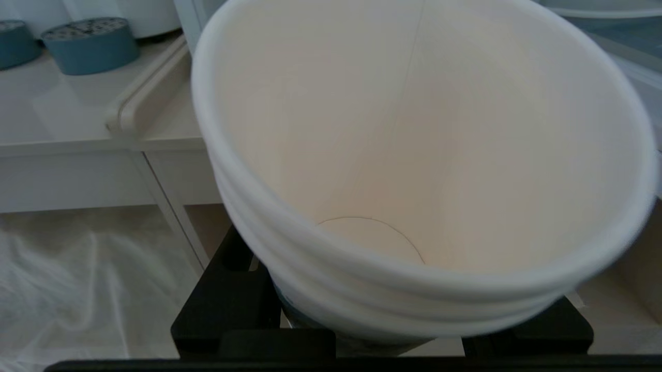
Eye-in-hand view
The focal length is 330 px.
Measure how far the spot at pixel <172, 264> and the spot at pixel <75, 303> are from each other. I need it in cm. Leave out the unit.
23
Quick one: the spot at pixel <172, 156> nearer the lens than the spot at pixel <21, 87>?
Yes.
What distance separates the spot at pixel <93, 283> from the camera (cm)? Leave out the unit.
65
